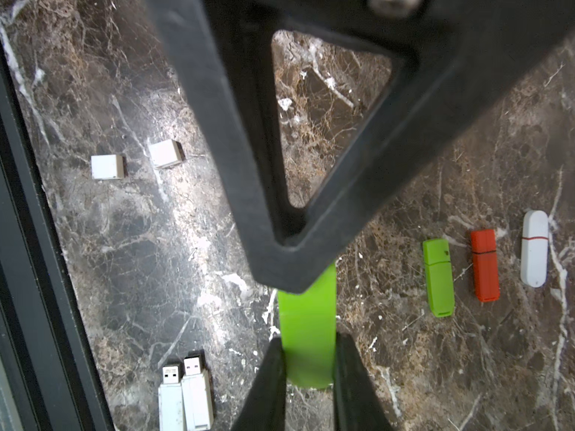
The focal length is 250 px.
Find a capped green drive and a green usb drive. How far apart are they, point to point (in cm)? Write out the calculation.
Capped green drive: at (438, 278), depth ~ 20.2 cm
Green usb drive: at (309, 332), depth ~ 8.3 cm
Difference across the image ~ 10.4 cm
Depth difference = 20.2 - 8.3 = 11.9 cm
Straight-line distance = sqrt(difference across the image**2 + depth difference**2) = sqrt(10.4**2 + 11.9**2) = 15.8 cm
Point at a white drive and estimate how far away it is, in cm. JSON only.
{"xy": [534, 247], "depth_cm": 20.8}
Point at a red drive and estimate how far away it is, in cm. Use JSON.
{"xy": [485, 264], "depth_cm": 20.5}
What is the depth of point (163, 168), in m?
0.194
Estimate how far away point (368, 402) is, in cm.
6.3
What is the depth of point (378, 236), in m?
0.206
